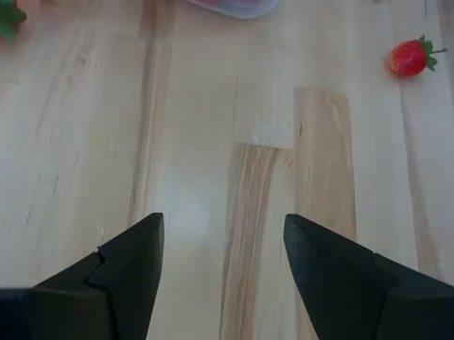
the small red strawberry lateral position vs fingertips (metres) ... right 0.148
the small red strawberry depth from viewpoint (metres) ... 0.225
